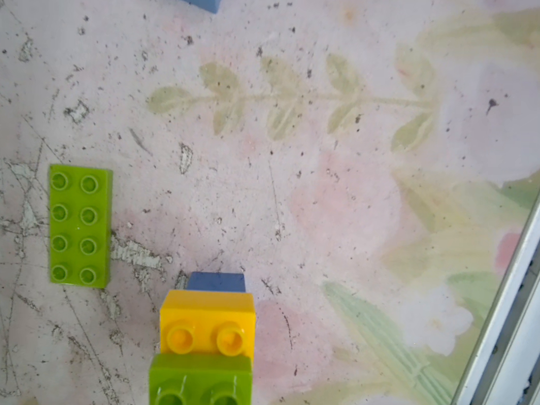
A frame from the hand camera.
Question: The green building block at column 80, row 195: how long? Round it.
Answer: 6 centimeters.

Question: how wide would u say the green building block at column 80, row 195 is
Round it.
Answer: 3 centimeters.

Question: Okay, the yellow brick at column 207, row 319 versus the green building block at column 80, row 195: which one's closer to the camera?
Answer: The yellow brick.

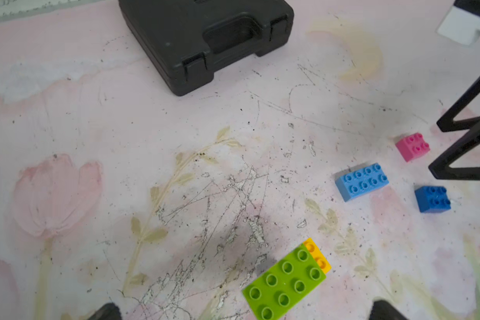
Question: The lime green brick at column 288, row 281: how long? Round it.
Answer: 6 centimeters.

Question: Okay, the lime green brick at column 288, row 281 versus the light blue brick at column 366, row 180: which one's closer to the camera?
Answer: The lime green brick.

